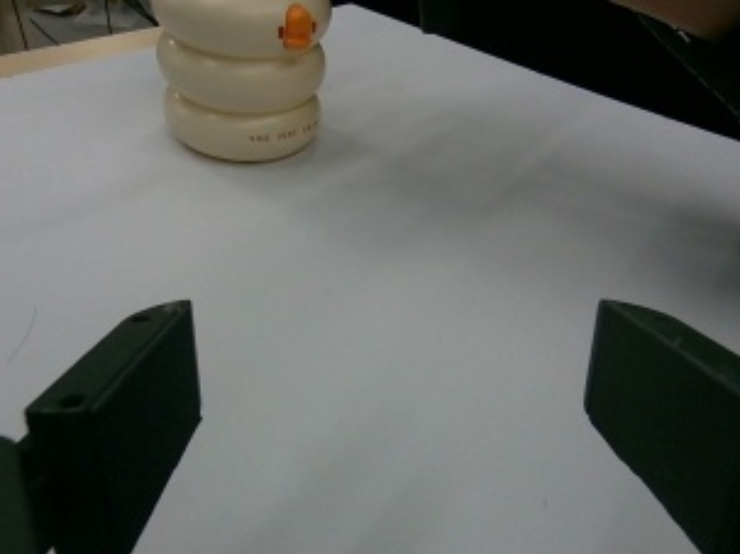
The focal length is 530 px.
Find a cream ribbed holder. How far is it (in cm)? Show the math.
Location: (243, 62)
Endpoints: (167, 80), (321, 80)
Span in the image = 321 - 167 = 154 px
True span ≈ 9.1 cm
Distance = focal length * true span / span in the image = 530 * 9.1 / 154 = 31.3 cm
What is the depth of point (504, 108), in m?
0.451
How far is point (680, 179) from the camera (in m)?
0.394
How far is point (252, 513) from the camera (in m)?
0.178
